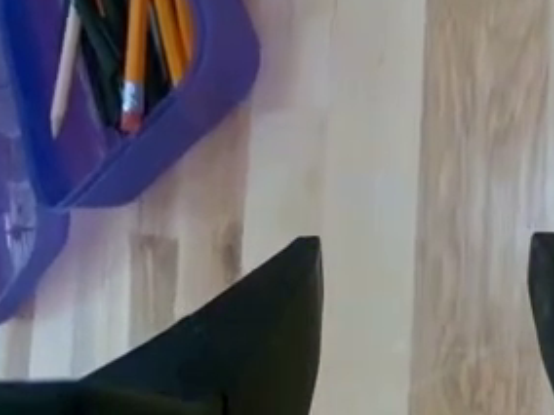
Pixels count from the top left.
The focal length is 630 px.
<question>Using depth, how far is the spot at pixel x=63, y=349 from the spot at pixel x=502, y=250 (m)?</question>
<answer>0.274 m</answer>
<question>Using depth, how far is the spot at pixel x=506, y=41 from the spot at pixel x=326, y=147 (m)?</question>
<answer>0.083 m</answer>
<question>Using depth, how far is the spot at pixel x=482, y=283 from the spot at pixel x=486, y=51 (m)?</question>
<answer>0.078 m</answer>
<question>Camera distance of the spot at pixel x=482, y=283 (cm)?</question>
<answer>20.3 cm</answer>
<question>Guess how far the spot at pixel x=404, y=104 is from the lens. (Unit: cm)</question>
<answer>22.5 cm</answer>
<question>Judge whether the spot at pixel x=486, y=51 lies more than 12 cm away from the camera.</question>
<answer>yes</answer>
